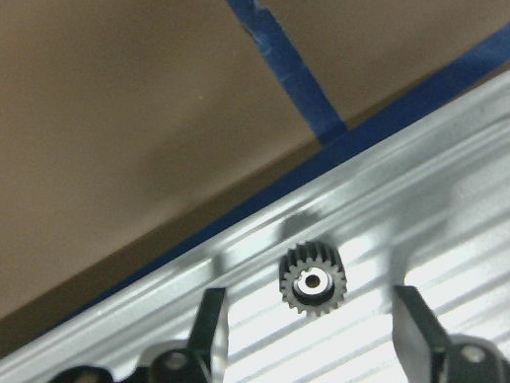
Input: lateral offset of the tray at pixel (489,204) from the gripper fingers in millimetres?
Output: right: 58
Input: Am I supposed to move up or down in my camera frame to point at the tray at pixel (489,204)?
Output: up
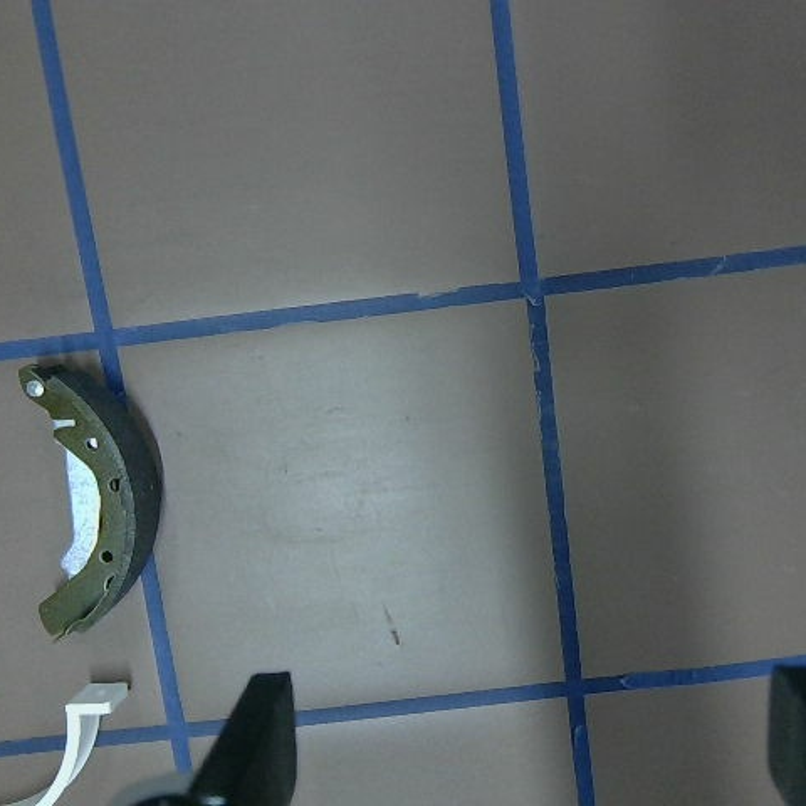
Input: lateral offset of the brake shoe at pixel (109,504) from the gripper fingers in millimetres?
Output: left: 213
